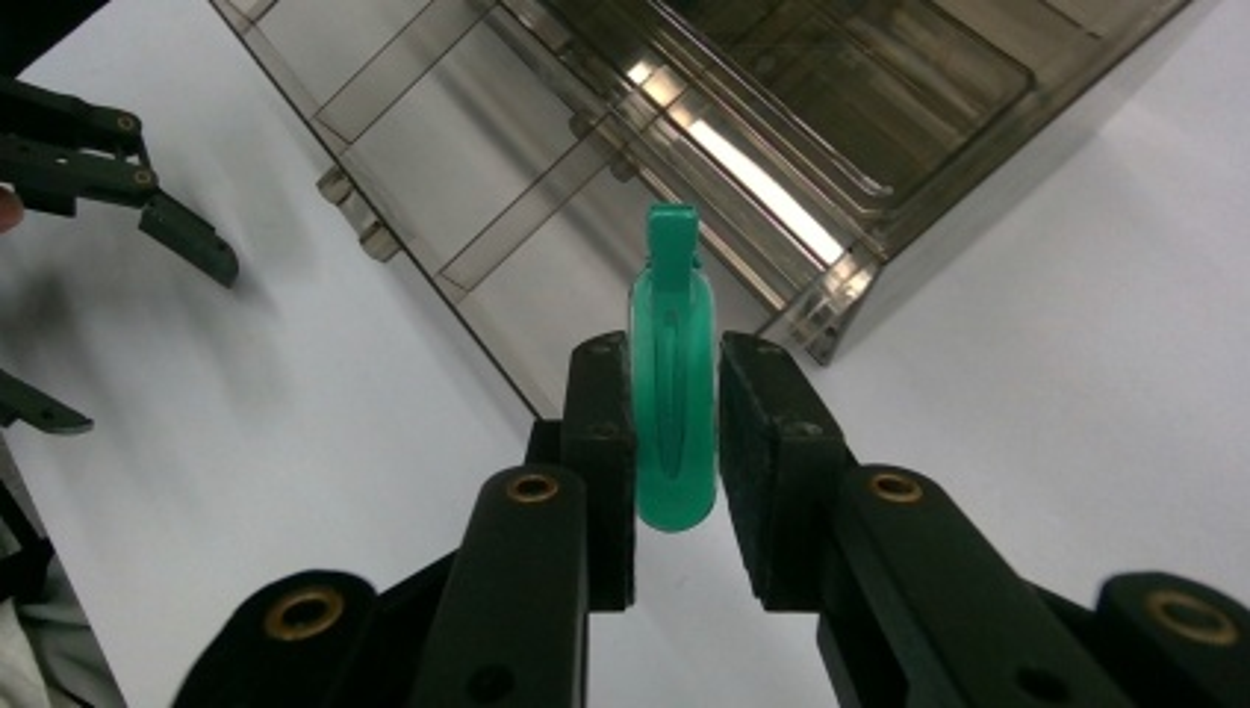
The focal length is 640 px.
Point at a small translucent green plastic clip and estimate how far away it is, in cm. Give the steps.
Location: (670, 299)
Edge pixels: (669, 204), (675, 529)
Size in pixels = √((675 − 669)² + (529 − 204)²) = 325 px
Actual size ≈ 4.9 cm
Depth = focal length × actual size ÷ size in pixels = 640 × 4.9 ÷ 325 = 9.6 cm
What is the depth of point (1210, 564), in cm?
19.5
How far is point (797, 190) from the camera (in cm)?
24.6
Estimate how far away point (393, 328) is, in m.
0.268
